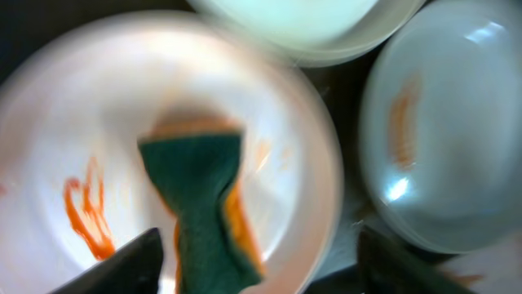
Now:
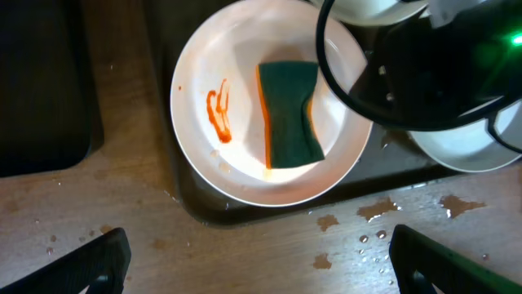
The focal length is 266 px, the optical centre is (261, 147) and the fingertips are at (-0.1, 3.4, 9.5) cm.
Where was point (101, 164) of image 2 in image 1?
out of view
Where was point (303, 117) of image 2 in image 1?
[220, 218]
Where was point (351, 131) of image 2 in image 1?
[308, 214]
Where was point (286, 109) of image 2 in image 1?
[190, 214]
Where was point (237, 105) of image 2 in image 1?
[121, 197]
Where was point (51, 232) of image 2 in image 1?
out of view
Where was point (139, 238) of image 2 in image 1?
out of view
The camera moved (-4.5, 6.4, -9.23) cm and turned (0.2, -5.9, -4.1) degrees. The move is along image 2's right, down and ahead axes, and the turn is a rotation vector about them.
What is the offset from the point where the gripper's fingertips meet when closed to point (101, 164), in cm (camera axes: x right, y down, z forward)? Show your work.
In image 1: out of view, so can't triangulate
Depth ≈ 24.0 cm
Right of the camera ≈ -14.6 cm
Down from the camera ≈ 1.5 cm
From the fingertips = (right, down, depth) - fingertips = (-14.6, 1.5, 24.0) - (-0.1, 3.4, 9.5) = (-14.5, -1.9, 14.5) cm
Is that point where the fingertips would close? no
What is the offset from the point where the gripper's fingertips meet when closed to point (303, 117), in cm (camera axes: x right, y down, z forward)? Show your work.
In image 1: (220, 218)
Lens distortion: small
With the camera's turn undone = (220, 218) rotated by (-0.2, 5.9, 4.1) degrees = (243, 216)
Disparity in y = 216 - 117 = 99 px
Pixels from centre = 216 - 147 = 69 px
Depth = (focal length * move down - pixels from centre * move ahead) / disparity = (266 * 6.4 - 69 * (-9.23)) / 99 = (1702.4 - (-636.87)) / 99 = 2339.27 / 99 = 23.6 cm
Right of the camera = (x - centre x) * depth / focal length = (303 - 261) * 23.6 / 266 = 3.7 cm
Down from the camera = (y - centre y) * depth / focal length = (117 - 147) * 23.6 / 266 = -2.7 cm
From the fingertips = (right, down, depth) - fingertips = (3.7, -2.7, 23.6) - (-0.1, 3.4, 9.5) = (3.8, -6.1, 14.1) cm
Is that point where the fingertips would close? no
